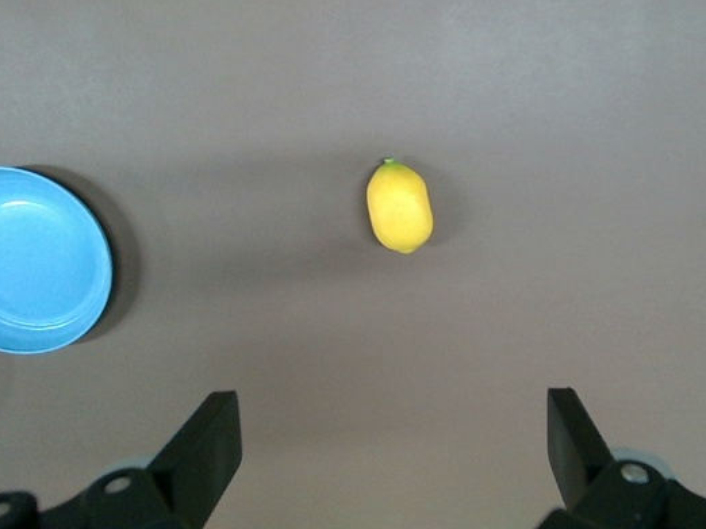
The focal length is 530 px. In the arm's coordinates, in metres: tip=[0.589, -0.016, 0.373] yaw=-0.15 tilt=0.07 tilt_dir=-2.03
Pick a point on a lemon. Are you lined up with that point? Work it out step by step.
Lemon: at (396, 198)
Where the gripper would land: (421, 204)
Error right in the image ≈ -0.023 m
Error up in the image ≈ 0.008 m
Image right, in the arm's axes = (cos(yaw), sin(yaw)) = (cos(-0.15), sin(-0.15)) = (0.989, -0.149)
Image up, in the arm's axes = (-sin(yaw), cos(yaw)) = (0.149, 0.989)
Move = error right × image right + error up × image up = -0.023 × (0.989, -0.149) + 0.008 × (0.149, 0.989) = (-0.022, 0.011) m
New position = tip + move = (0.589, -0.016) + (-0.022, 0.011) = (0.567, -0.005) m
Length of the move = √((-0.022)² + 0.011²) = 0.025 m
Lined up (within 0.02 m)? 0.025 ≥ 0.02, so no
